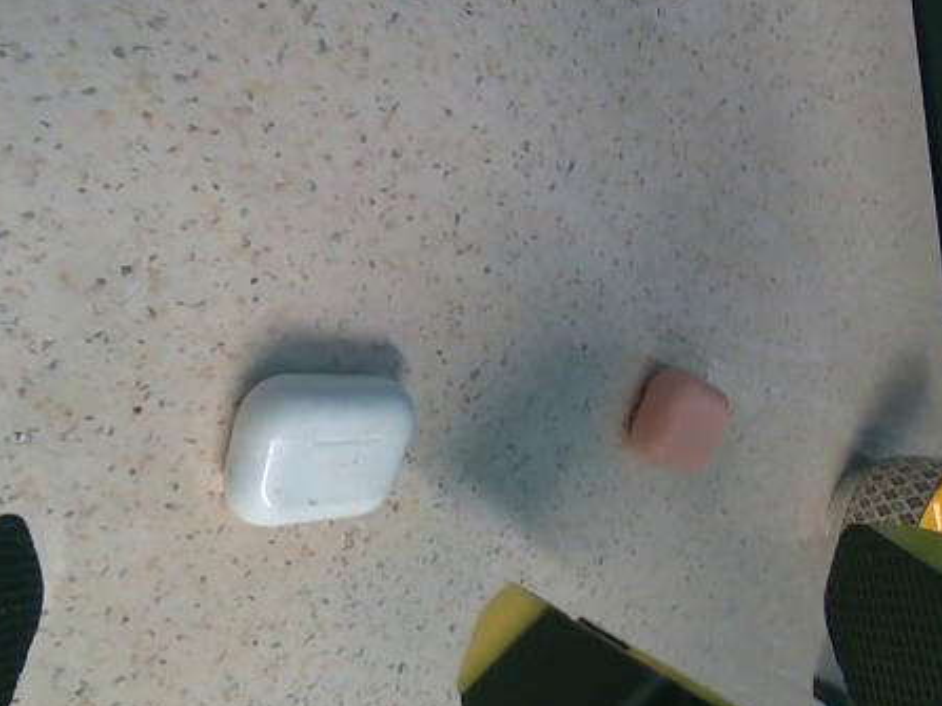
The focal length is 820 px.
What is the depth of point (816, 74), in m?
0.415
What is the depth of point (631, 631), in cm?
43.3
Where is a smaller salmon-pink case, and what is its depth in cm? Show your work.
Location: (677, 420)
Opposite edges: (662, 462), (696, 375)
Apparent size = √((696 - 662)² + (462 - 375)²) = 93 px
Actual size ≈ 4.2 cm
Depth = focal length · actual size / apparent size = 820 · 4.2 / 93 = 37.0 cm
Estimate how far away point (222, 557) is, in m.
0.244
